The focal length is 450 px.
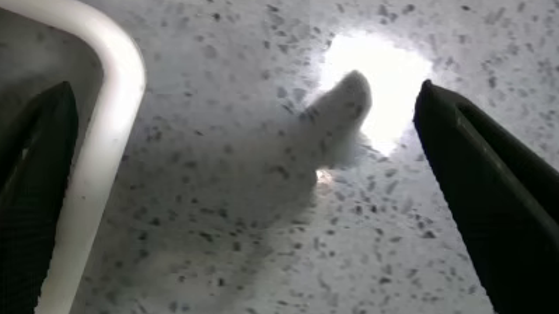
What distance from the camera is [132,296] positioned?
14.9cm

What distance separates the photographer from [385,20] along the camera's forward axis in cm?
14.5

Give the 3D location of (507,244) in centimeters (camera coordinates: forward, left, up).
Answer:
(9.3, -4.2, -1.6)

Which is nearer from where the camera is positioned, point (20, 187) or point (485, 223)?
point (20, 187)

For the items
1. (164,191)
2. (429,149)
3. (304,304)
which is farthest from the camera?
(304,304)

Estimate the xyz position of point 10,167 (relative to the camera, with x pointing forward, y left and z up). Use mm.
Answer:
(83, 53, -2)

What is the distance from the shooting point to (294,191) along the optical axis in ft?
0.501

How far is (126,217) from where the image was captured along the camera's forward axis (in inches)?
5.59

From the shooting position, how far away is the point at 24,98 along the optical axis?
12.6 cm

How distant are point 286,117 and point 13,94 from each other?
0.084 metres

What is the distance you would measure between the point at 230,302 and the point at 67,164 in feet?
0.257

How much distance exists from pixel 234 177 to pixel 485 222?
7.3 cm

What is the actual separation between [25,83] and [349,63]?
100mm

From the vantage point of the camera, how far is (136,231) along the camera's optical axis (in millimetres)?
144

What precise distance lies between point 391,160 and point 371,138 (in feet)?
0.035

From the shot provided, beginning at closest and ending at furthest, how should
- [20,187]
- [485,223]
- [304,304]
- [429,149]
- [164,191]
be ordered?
[20,187] < [485,223] < [429,149] < [164,191] < [304,304]

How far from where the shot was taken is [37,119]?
9.3 cm

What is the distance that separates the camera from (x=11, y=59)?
122mm

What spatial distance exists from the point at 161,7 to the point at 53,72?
0.038 meters

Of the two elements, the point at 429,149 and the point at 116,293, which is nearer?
the point at 429,149

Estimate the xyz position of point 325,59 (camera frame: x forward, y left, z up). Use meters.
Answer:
(0.144, -0.014, 0.031)

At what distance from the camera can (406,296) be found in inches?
6.76
